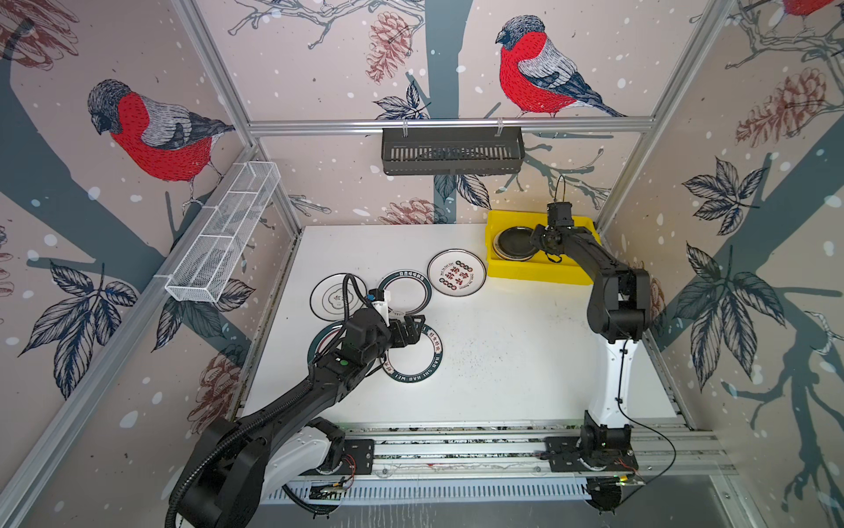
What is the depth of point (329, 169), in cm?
111.1
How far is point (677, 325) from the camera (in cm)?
88.2
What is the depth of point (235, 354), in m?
0.915
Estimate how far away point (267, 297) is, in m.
1.100
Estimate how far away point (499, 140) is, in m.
0.964
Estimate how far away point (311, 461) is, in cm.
59.7
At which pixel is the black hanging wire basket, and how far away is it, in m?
(455, 150), 1.093 m
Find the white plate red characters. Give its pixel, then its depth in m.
(454, 272), 1.104 m
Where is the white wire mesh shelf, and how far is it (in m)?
(201, 270), 0.720 m
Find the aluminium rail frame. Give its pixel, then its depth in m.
(468, 451), 0.758 m
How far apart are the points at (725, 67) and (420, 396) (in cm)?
107.7
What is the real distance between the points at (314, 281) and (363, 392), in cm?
41.8
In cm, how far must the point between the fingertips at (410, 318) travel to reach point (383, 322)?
9.3
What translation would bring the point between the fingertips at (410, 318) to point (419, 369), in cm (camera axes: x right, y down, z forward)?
2.2, 14.5, 2.9
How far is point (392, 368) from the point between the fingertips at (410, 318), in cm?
15.4
